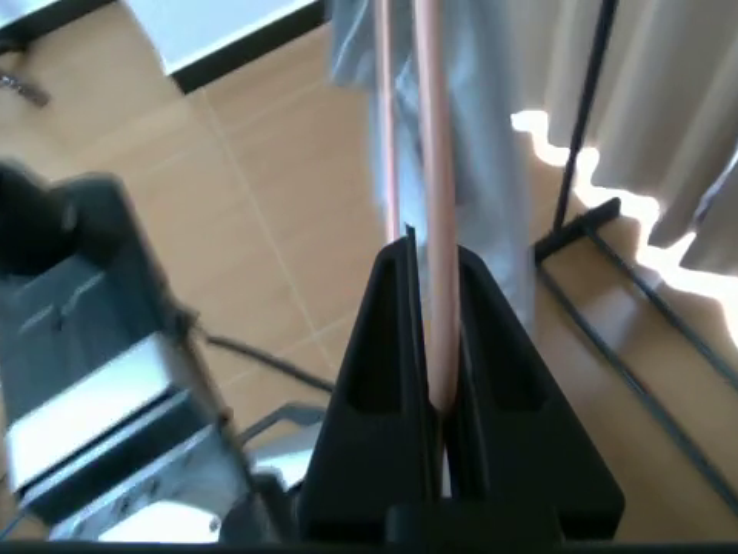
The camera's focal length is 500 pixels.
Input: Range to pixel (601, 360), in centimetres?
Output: 104.7
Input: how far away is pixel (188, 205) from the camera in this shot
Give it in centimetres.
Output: 165.4
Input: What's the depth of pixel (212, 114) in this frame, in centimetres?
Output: 181.8
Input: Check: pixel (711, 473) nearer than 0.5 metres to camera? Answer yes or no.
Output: no
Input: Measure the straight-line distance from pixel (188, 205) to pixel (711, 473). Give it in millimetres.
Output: 1564
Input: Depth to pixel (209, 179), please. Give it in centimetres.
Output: 167.6
